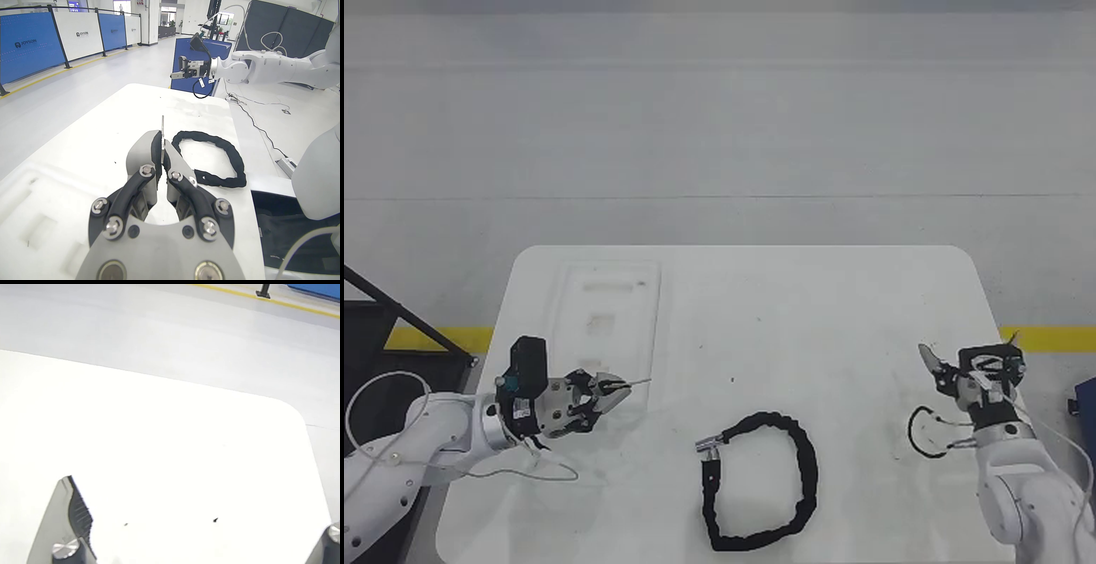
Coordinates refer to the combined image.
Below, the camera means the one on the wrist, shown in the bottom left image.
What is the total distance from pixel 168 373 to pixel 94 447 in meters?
1.24

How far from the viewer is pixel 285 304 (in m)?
2.44

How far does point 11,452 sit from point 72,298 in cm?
205.7

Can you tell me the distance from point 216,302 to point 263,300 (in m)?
0.55

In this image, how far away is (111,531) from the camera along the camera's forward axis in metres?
0.25

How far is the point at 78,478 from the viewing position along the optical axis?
11.52 inches

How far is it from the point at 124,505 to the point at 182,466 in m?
0.08

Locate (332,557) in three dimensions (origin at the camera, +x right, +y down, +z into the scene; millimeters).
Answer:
(49, 41, 67)

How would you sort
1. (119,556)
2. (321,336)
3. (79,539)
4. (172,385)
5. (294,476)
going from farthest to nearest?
1. (321,336)
2. (172,385)
3. (294,476)
4. (119,556)
5. (79,539)

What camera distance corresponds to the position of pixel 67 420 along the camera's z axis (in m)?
0.36

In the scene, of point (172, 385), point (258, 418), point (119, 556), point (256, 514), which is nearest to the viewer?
point (119, 556)

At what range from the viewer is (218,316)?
2087mm

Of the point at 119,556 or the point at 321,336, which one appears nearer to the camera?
the point at 119,556

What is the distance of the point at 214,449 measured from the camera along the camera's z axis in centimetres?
33.3

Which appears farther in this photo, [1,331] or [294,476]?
[1,331]

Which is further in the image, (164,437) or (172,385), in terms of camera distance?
(172,385)

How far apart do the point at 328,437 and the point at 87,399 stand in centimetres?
129.2

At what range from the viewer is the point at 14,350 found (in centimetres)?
156.1

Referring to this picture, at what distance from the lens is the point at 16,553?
0.23 m

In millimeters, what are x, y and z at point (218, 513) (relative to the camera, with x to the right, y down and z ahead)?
(50, 97, 266)

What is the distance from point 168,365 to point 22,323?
94.5 centimetres

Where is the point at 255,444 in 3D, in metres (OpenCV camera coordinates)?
(0.114, 0.028, 0.344)

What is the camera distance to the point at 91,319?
6.118ft
